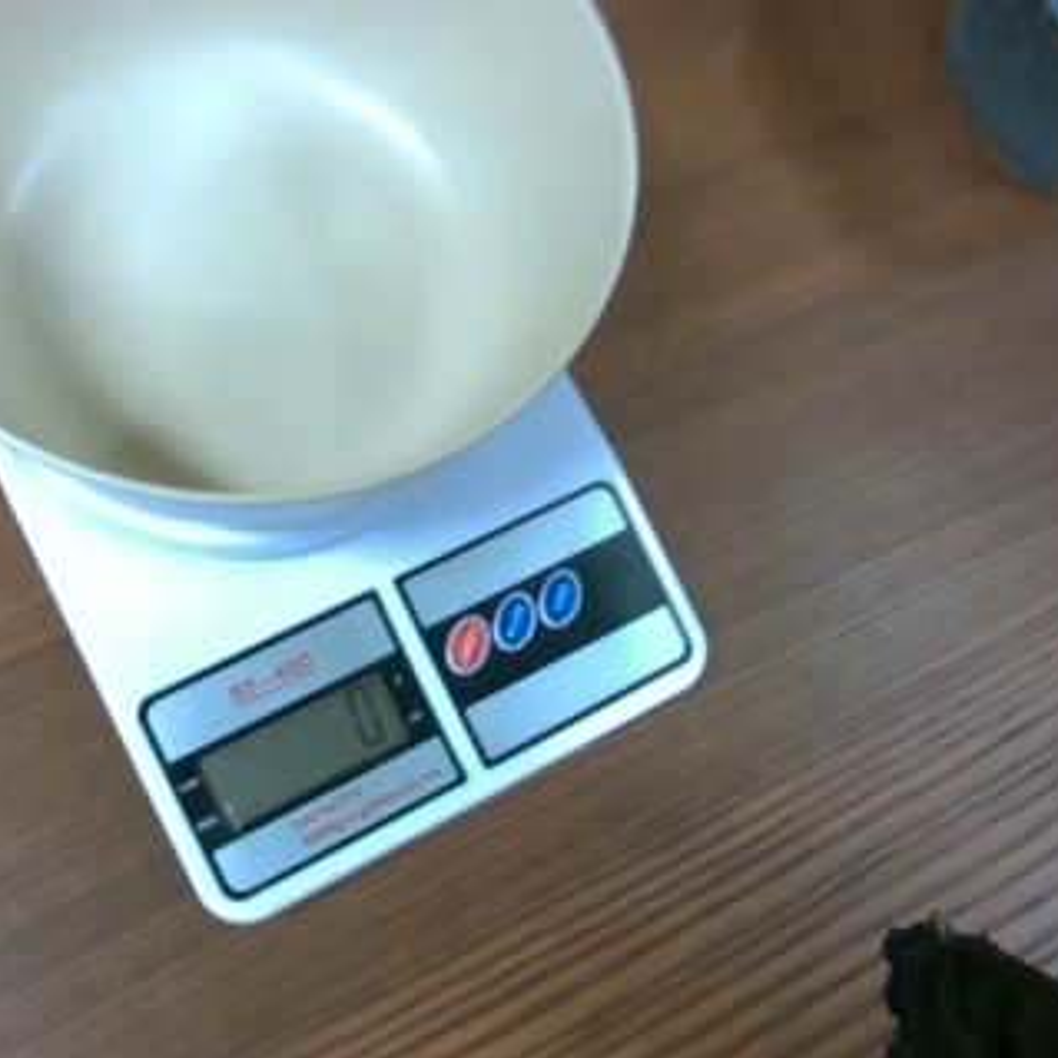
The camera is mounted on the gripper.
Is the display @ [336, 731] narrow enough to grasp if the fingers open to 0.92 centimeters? No
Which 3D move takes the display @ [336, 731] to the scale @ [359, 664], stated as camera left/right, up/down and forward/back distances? 0.6 centimeters to the right, 1.7 centimeters up, 0.1 centimeters forward
